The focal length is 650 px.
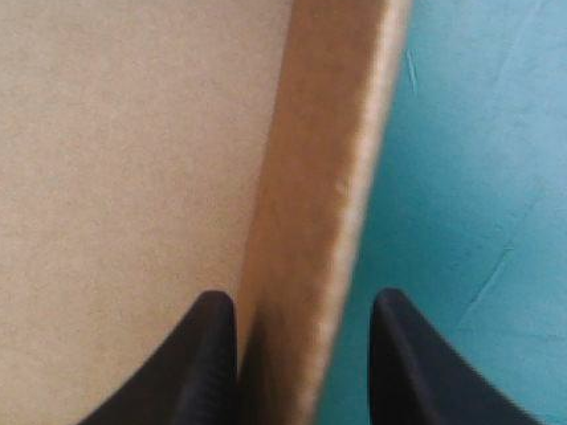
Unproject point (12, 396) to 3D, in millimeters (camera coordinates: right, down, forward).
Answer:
(-80, 54, 199)

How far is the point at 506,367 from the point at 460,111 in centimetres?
6.9

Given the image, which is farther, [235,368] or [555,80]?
[555,80]

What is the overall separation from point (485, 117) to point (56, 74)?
0.119m

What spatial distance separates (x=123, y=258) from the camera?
190mm

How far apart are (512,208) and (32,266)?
0.136 meters

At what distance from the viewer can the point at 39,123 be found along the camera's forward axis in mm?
187

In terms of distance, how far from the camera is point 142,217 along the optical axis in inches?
7.37

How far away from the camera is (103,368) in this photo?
0.641ft

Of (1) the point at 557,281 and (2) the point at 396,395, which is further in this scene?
(1) the point at 557,281

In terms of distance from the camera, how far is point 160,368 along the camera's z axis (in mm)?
92

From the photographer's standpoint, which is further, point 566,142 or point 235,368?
point 566,142

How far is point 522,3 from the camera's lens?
0.164 m

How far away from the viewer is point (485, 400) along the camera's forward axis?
84mm

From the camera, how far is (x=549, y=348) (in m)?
0.175

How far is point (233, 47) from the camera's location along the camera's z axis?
17.5 centimetres

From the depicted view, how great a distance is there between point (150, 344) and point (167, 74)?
0.077 metres

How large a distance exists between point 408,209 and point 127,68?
0.284 ft

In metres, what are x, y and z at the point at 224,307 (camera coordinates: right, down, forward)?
(-0.010, 0.016, 0.111)

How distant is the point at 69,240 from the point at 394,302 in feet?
0.371

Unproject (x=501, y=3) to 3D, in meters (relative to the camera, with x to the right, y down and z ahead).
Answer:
(0.056, -0.054, 0.165)
